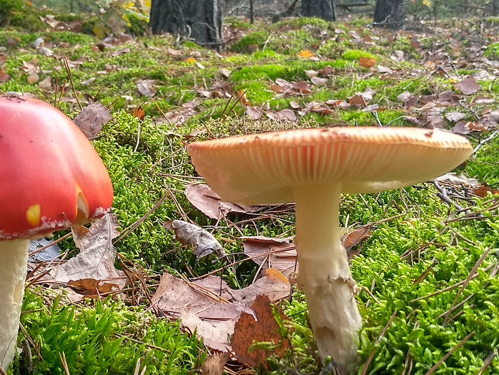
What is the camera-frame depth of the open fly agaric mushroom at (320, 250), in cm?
24.3
